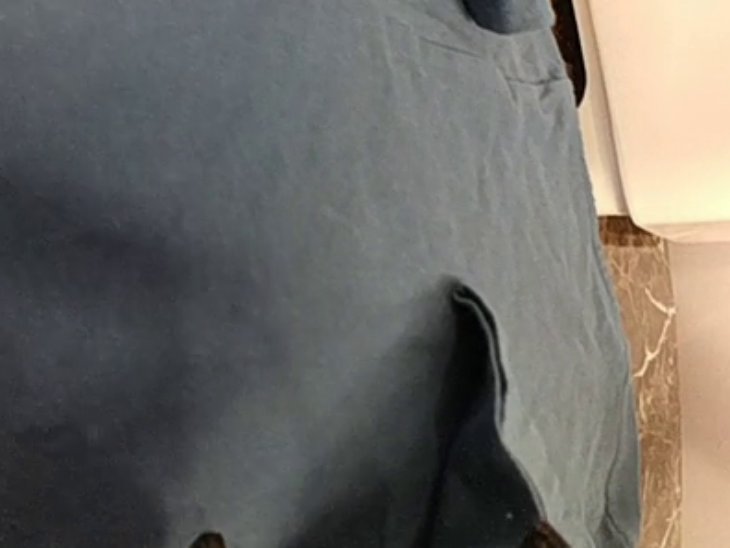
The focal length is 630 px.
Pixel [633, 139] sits 28.2 cm from the camera.
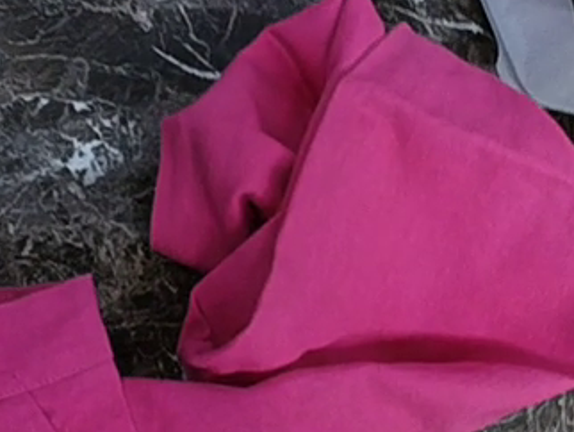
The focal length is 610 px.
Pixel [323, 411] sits 27.0 cm from the camera.
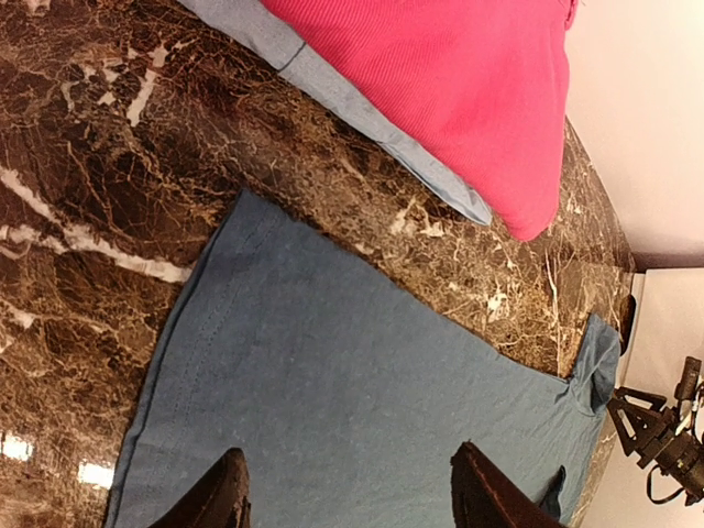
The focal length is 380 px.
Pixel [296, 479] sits 18.2 cm from the camera.
